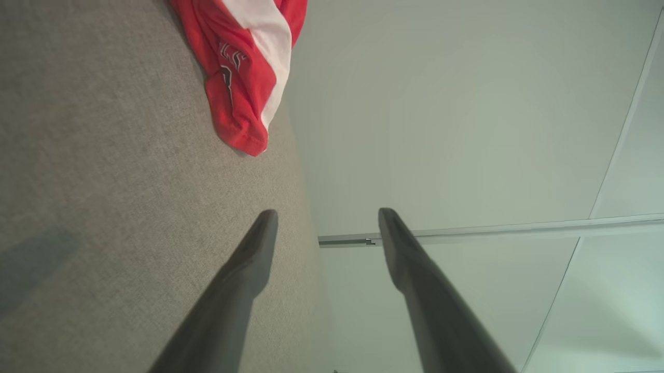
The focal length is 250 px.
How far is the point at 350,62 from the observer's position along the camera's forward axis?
0.676m

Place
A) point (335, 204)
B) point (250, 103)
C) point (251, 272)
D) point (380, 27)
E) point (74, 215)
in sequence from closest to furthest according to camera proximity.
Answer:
point (251, 272) < point (74, 215) < point (250, 103) < point (380, 27) < point (335, 204)

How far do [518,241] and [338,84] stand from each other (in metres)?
0.815

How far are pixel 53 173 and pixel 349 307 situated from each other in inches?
47.55

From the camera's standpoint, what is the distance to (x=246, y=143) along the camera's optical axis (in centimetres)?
22.7

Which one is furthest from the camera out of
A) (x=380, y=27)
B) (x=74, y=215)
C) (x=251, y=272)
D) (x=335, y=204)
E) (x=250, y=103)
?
(x=335, y=204)

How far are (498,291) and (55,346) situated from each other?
1247mm

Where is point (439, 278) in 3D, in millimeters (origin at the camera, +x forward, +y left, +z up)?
(71, -30, -23)

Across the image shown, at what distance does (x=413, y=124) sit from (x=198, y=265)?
0.707 meters

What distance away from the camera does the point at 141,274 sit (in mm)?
141

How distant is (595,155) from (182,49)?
105.9 cm

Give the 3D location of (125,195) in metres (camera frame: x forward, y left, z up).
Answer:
(0.133, 0.111, 0.002)

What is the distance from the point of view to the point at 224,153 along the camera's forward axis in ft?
0.707

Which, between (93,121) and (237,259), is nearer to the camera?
(237,259)

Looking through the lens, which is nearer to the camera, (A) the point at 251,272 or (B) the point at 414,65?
(A) the point at 251,272

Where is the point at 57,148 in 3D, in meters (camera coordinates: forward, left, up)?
(0.104, 0.120, 0.022)

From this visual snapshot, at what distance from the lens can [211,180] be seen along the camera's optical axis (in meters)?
0.198

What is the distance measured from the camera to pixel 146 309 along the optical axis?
14.3 cm

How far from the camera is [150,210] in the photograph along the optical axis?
0.146 m

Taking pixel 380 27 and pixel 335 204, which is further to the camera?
pixel 335 204

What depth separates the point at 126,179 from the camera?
13.3 centimetres

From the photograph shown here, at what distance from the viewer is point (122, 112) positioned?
13.2cm

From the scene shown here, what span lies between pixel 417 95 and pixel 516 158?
36.9 centimetres
